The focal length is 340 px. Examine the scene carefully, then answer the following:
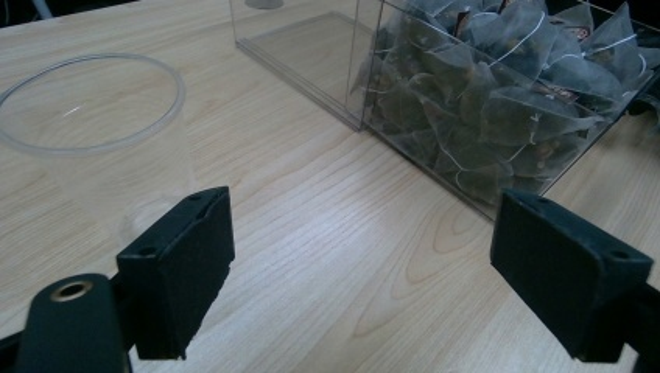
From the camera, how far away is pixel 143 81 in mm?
165

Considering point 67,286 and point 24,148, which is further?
point 24,148

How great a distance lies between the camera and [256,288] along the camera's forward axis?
0.623ft

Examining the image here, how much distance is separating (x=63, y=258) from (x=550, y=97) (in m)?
0.280

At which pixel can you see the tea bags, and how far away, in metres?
[498, 100], 0.188 metres

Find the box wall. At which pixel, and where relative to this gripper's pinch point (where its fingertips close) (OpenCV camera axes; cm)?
(312,53), offset (-2.4, -11.7, 16.4)

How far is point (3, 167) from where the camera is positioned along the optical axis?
0.230m

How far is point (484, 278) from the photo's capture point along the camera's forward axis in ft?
0.672

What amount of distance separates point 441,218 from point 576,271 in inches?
6.63

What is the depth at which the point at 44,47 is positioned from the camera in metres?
0.328

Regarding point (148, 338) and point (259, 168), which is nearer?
point (148, 338)

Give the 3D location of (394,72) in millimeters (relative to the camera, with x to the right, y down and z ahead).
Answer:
(45, -80, 235)

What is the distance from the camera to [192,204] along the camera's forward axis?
8.4 centimetres

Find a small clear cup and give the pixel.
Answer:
[94,132]

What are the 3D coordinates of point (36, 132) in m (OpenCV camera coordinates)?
(-0.125, -0.023, 0.143)

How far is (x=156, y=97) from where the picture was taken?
0.544ft

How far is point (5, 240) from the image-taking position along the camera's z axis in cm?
19.5

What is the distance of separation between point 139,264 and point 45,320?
1.5 centimetres

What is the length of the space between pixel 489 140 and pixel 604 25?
0.107 meters

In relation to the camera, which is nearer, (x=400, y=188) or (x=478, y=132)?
(x=478, y=132)
